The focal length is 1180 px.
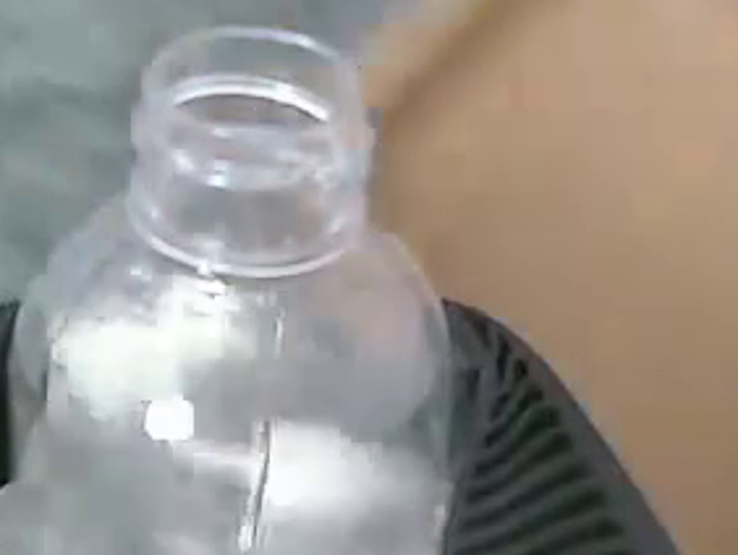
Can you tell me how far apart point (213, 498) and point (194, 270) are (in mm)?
24

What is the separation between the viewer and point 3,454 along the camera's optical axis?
4.80 inches

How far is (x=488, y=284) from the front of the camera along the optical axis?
0.283 m

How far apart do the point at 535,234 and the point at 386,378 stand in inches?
6.40

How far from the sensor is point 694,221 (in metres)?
0.292

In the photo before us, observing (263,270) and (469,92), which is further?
(469,92)

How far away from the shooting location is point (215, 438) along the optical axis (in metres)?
0.124

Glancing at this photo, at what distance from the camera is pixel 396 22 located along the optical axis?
258mm

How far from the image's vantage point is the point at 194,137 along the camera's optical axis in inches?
4.58

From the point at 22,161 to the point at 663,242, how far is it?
0.498ft

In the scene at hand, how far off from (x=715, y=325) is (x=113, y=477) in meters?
0.200

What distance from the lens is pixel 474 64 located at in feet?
0.922

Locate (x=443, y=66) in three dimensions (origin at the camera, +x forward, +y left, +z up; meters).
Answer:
(0.274, -0.018, 0.049)

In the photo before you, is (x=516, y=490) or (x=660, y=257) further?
(x=660, y=257)

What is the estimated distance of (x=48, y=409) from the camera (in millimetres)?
121

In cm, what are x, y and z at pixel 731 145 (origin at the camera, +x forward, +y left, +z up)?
(29.4, -8.8, 3.3)
